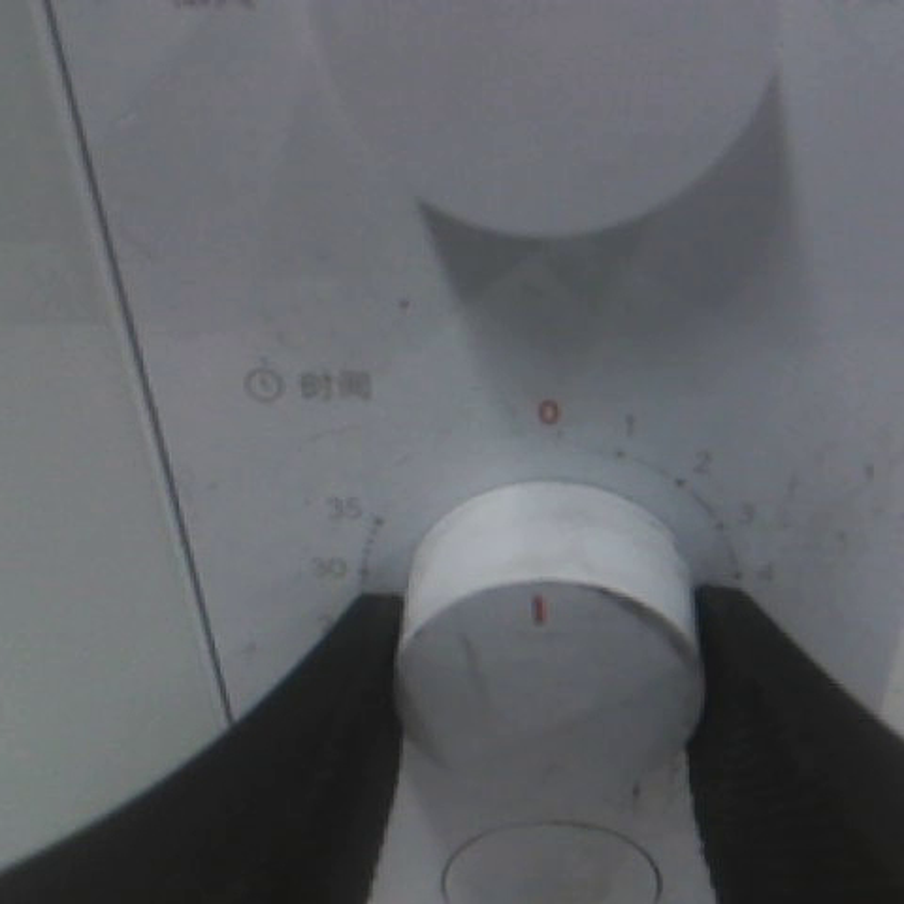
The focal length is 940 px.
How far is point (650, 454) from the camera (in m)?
0.112
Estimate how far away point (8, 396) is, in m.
0.111
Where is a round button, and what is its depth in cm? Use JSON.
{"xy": [552, 876], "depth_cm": 15.3}
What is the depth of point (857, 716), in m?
0.087
